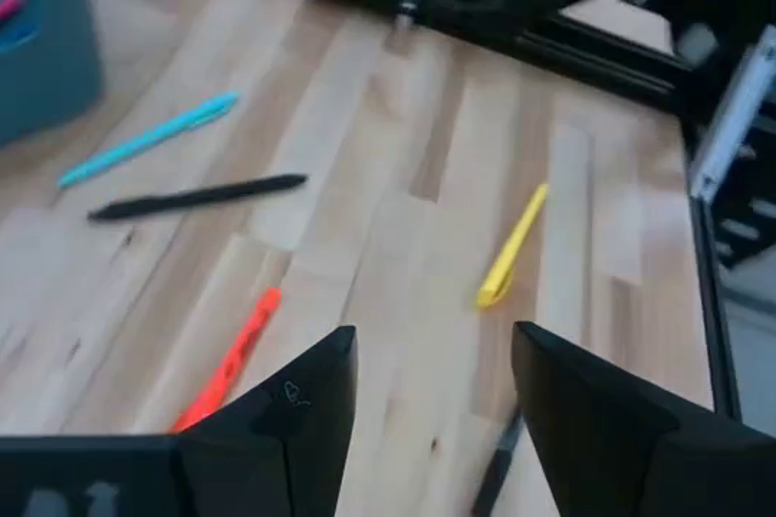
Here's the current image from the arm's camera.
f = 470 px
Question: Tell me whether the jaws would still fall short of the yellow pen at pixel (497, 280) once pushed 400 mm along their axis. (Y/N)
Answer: N.

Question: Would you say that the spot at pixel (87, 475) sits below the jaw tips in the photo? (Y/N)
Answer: Y.

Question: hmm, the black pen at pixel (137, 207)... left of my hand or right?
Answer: Left.

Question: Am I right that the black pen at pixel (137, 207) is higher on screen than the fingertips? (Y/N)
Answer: Y.

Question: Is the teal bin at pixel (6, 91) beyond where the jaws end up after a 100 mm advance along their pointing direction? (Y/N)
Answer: Y.

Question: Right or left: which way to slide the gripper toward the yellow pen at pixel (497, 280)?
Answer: Right.

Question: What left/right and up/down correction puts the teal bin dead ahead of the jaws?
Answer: 240 mm to the left, 58 mm up.

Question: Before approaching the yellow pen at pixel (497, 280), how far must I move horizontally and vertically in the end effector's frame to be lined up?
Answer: 66 mm to the right, 70 mm down.

